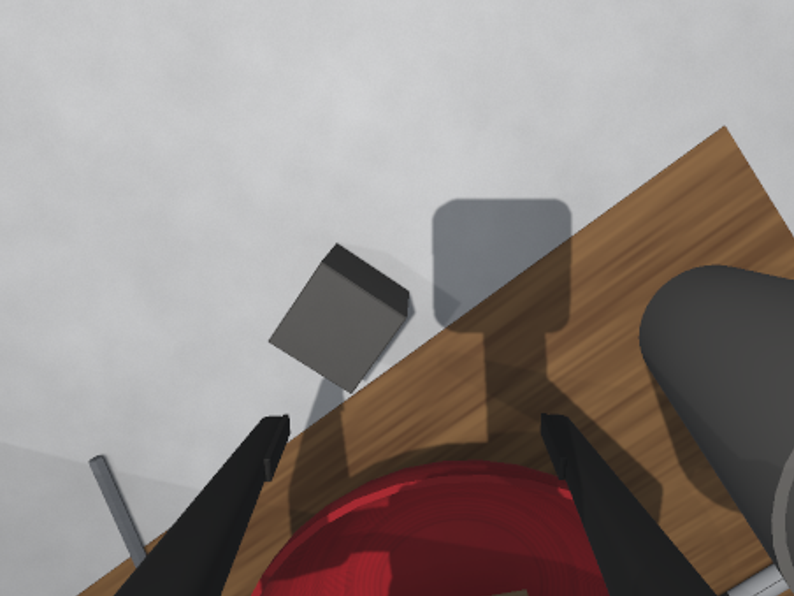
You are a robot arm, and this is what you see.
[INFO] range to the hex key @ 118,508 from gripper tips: 18 cm.
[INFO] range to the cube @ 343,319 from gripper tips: 5 cm.
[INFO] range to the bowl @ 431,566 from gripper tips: 14 cm.
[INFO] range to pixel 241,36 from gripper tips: 15 cm.
